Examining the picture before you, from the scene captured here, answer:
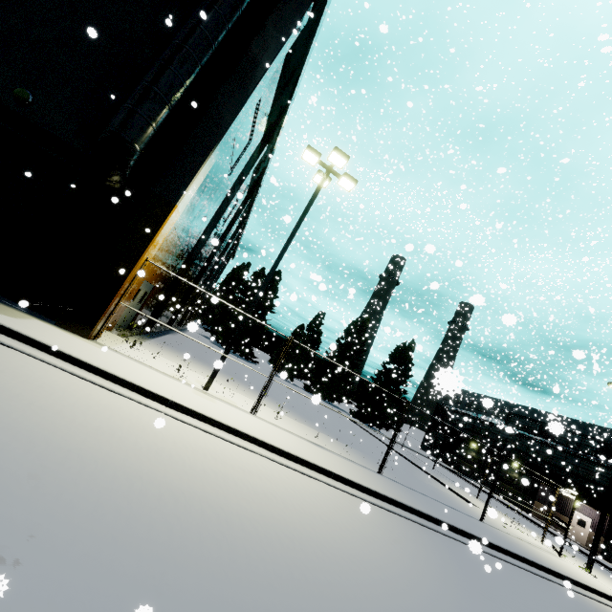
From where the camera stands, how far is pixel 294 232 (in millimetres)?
11781

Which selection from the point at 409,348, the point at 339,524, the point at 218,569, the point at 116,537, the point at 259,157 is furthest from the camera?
the point at 409,348

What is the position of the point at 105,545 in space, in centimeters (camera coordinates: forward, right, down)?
(301, -197, 236)

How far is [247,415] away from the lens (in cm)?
1016

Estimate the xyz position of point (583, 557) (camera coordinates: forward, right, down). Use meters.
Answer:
(21.47, 19.49, 17.68)

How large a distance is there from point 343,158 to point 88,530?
11.8 meters

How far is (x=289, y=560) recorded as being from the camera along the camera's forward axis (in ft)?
14.0

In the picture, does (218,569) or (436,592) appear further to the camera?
(436,592)

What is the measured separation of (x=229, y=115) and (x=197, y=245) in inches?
408

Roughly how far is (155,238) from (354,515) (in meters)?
9.65

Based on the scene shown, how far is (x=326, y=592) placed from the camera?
402 centimetres

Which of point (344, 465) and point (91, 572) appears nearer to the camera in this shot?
point (91, 572)

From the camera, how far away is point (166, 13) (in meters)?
10.8

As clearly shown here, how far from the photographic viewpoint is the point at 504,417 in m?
71.6

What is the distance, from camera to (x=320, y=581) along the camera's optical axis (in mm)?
4160

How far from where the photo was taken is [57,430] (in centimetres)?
445

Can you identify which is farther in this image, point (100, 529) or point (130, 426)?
point (130, 426)

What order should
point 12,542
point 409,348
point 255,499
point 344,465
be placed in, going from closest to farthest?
point 12,542
point 255,499
point 344,465
point 409,348

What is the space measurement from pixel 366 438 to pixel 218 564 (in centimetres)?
2218

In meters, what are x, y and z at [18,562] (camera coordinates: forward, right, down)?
(2.46, -2.31, 2.07)

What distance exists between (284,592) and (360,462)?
9.39 metres

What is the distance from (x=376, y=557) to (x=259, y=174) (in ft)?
86.3

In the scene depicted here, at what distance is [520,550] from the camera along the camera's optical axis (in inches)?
456
